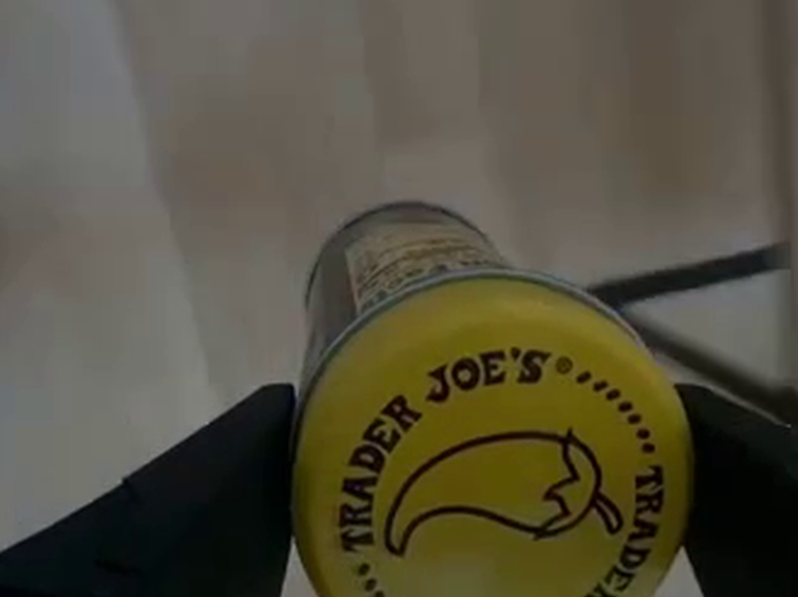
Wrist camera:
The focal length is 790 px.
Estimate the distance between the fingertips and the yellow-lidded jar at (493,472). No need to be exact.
approximately 2 centimeters

